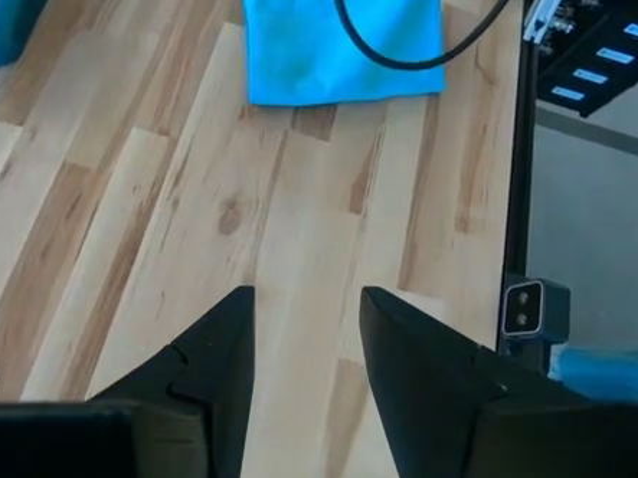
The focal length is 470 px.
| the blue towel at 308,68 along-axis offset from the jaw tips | 37.7 centimeters |
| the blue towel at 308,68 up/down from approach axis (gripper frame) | 4.7 centimeters up |
